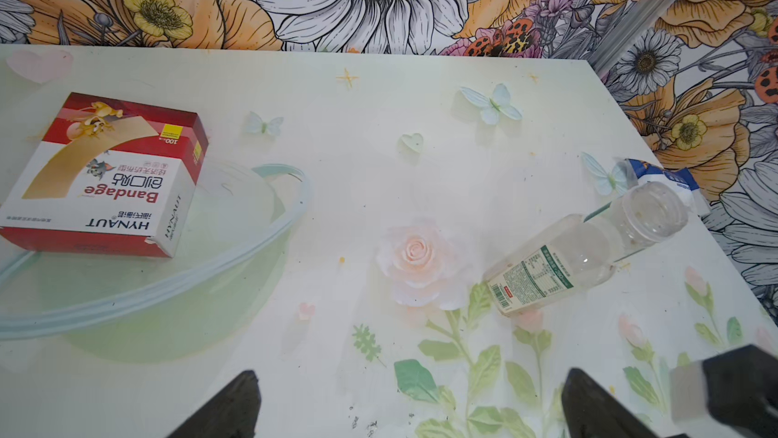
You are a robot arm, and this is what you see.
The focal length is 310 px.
Q1. What is the lateral distance, with direction, from the gripper tips to the white-and-green label?
[a] left by 116 millimeters
[b] right by 116 millimeters
A1. [b]

Q2. Question for the scene: gripper goes 260 millimeters ahead in its facing direction — is the white-and-green label still beyond it?
[a] No
[b] Yes
A2. [a]

